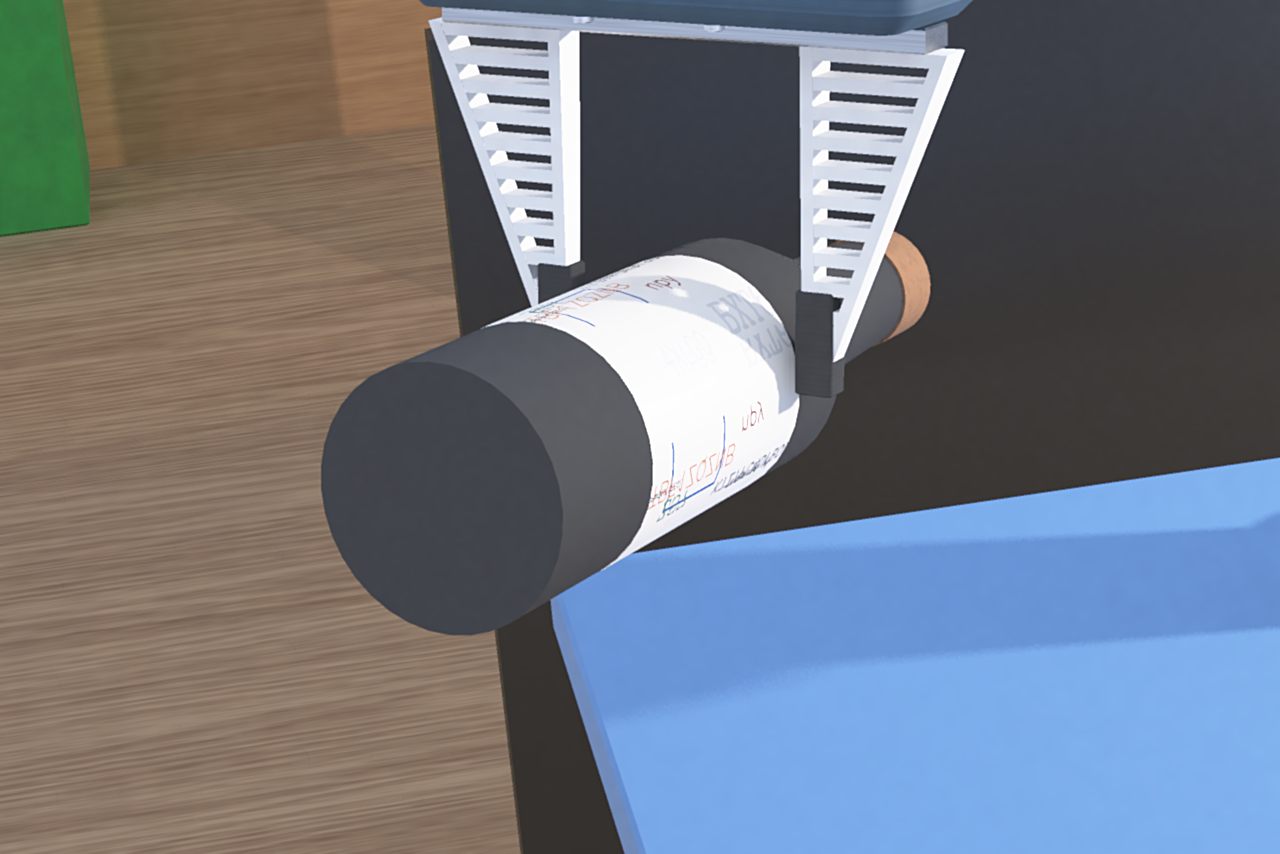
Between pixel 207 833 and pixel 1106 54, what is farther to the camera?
pixel 207 833

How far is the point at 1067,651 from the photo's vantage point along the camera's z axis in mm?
1135

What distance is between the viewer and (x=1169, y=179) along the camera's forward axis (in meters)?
1.430

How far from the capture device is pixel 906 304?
0.831 metres

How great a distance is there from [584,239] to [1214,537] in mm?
335

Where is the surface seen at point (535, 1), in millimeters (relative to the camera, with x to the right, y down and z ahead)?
(-24, -99, 720)

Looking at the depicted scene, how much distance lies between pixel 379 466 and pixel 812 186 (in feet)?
0.427

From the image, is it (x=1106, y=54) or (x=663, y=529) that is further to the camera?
(x=1106, y=54)

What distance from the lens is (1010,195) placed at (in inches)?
55.93

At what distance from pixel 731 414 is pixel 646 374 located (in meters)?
0.034

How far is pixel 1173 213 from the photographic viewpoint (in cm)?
143.7

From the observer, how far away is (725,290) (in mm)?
729

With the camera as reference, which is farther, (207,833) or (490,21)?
(207,833)

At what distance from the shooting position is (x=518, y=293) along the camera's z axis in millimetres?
1400

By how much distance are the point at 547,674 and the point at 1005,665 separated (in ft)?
1.274

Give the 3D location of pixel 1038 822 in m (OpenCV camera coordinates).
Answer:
(0.132, 0.131, 1.025)

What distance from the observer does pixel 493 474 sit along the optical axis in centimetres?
64.7
